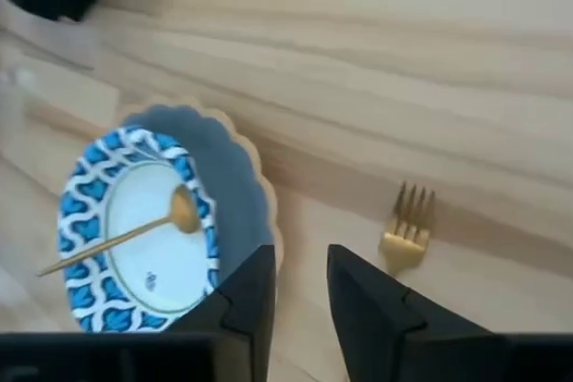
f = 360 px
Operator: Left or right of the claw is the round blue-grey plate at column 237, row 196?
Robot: The round blue-grey plate at column 237, row 196 is positioned to the gripper's left.
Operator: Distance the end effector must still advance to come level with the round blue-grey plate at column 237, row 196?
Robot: Moving straight along its axis, the tool tip reaches the level of the round blue-grey plate at column 237, row 196 after 5.6 inches.
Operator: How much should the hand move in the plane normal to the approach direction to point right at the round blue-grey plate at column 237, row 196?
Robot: In the gripper's own frame, pointing the fingers straight at the round blue-grey plate at column 237, row 196 calls for a shift of 1.4 inches to the left and 1.2 inches down.
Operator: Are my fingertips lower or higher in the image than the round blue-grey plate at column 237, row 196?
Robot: In the image, the fingertips appear lower than the round blue-grey plate at column 237, row 196.
